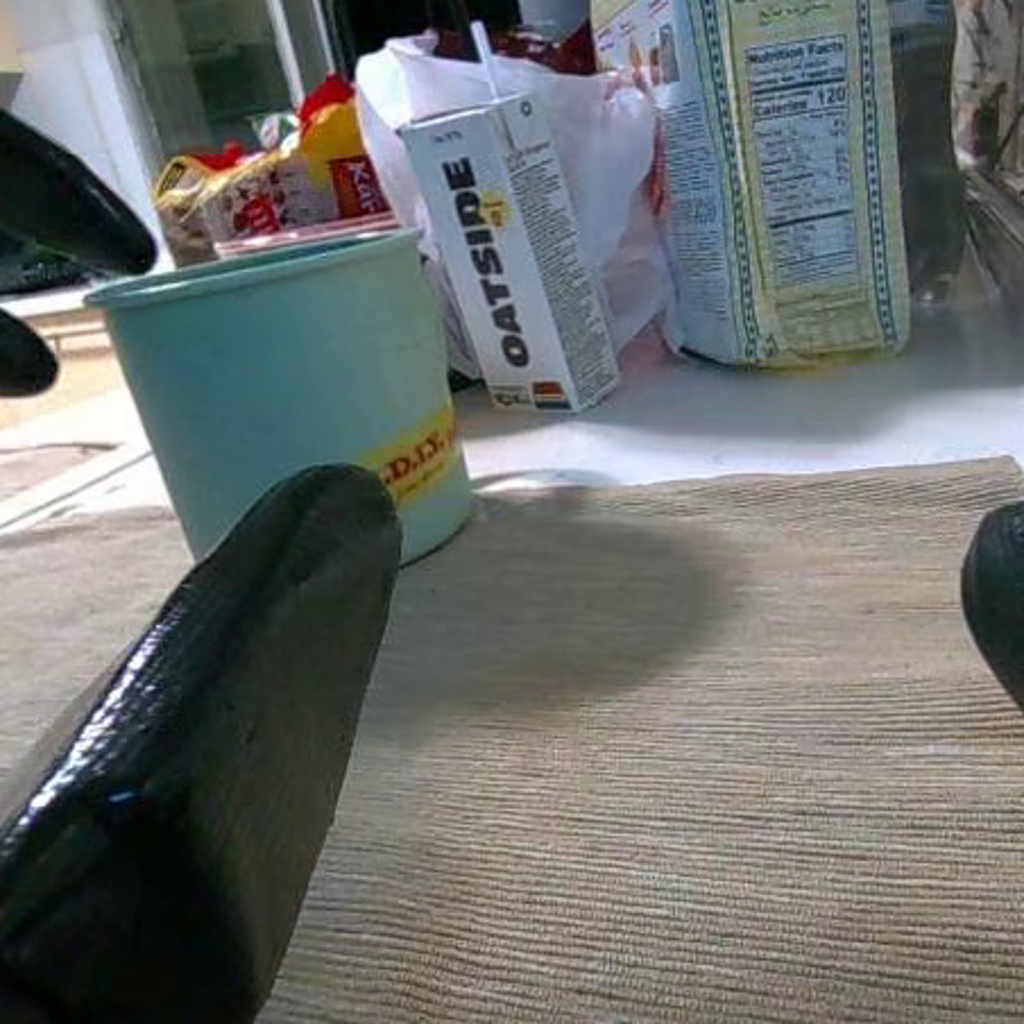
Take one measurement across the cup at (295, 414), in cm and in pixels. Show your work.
True size ≈ 7.1 cm
Edges: (153, 446), (447, 382)
Size in the image = √((447 - 153)² + (446 - 382)²) = 301 px
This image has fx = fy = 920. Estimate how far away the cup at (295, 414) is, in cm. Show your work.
Depth = focal length · true size / size in the image = 920 · 7.1 / 301 = 21.7 cm
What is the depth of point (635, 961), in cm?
10.6
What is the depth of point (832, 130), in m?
0.321
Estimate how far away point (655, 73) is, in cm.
33.8
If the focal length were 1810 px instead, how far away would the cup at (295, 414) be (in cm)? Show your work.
Depth = focal length · true size / size in the image = 1810 · 7.1 / 301 = 42.7 cm
